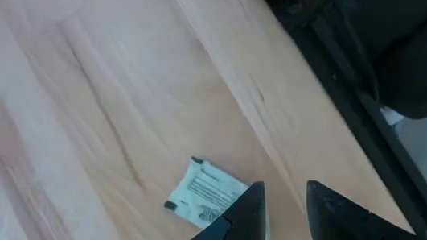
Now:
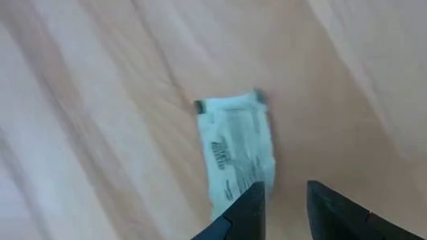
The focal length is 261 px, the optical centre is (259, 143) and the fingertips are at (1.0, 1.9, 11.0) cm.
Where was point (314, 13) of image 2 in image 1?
[239, 108]
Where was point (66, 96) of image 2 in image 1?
[18, 169]
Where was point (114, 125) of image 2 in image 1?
[66, 195]
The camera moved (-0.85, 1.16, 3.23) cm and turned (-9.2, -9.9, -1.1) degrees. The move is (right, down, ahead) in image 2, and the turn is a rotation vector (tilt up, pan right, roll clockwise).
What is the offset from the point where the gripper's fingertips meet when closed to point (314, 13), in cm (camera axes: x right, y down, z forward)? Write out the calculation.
In image 1: (239, 108)
Lens distortion: small
Corrected for the turn = (239, 108) rotated by (9.2, 9.9, 1.1) degrees = (286, 64)
Disparity in y = 64 - 13 = 51 px
Pixels from centre = 64 - 143 = -79 px
Depth = (focal length × move down - pixels from centre × move ahead) / disparity = (261 × 1.16 - (-79) × 3.23) / 51 = (302.76 - (-255.17)) / 51 = 557.93 / 51 = 10.9 cm
Right of the camera = (x - centre x) × depth / focal length = (314 - 259) × 10.9 / 261 = 2.3 cm
Down from the camera = (y - centre y) × depth / focal length = (13 - 143) × 10.9 / 261 = -5.4 cm
From the fingertips = (right, down, depth) - fingertips = (2.3, -5.4, 10.9) - (1.0, 1.9, 11.0) = (1.3, -7.3, -0.1) cm
Would the fingertips close on that exact spot? no
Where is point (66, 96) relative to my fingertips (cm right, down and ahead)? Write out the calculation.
In image 1: (18, 169)
Lens distortion: small
Corrected for the turn = (18, 169) rotated by (9.2, 9.9, 1.1) degrees = (91, 123)
Disparity in y = 123 - 96 = 27 px
Pixels from centre = 123 - 143 = -20 px
Depth = (focal length × move down - pixels from centre × move ahead) / disparity = (261 × 1.16 - (-20) × 3.23) / 27 = (302.76 - (-64.6)) / 27 = 367.36 / 27 = 13.6 cm
Right of the camera ≈ -10.2 cm
Down from the camera ≈ -2.5 cm
From the fingertips = (right, down, depth) - fingertips = (-10.2, -2.5, 13.6) - (1.0, 1.9, 11.0) = (-11.2, -4.4, 2.6) cm
Would the fingertips close on that exact spot? no
